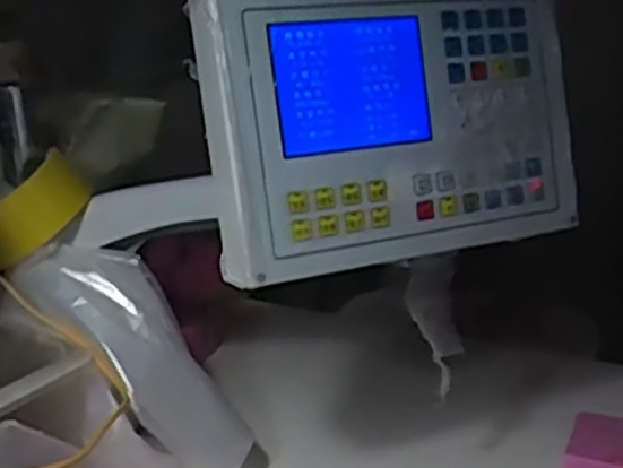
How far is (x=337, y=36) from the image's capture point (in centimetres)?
51.8

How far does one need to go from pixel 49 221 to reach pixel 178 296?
40.2cm

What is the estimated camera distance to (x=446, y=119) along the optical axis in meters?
0.548

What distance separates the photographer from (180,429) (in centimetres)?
61.3

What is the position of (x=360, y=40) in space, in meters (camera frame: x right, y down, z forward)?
(0.031, -0.122, 0.525)

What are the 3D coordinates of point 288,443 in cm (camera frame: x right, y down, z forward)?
(-1.8, 17.1, 68.4)

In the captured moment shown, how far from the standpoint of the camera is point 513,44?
1.853 ft

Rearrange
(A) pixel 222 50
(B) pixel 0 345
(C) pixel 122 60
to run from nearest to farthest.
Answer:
(A) pixel 222 50 < (B) pixel 0 345 < (C) pixel 122 60

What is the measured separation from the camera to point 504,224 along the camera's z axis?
1.872 feet

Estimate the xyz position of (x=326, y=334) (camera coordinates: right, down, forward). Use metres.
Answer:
(0.016, 0.110, 0.921)

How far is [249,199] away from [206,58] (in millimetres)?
89

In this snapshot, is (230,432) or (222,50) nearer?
(222,50)

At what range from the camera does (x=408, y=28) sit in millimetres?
536

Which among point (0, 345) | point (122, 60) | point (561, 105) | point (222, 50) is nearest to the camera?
point (222, 50)

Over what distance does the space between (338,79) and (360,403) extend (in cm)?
30.9

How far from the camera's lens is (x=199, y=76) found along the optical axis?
531 millimetres

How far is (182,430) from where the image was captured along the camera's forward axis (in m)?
0.614

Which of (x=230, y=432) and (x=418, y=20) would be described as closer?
(x=418, y=20)

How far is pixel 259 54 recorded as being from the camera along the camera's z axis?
1.637 ft

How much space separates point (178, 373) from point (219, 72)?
0.246 m

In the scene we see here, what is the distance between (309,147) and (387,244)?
0.080 m

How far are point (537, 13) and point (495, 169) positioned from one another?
0.367ft

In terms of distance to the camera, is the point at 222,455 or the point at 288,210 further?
the point at 222,455
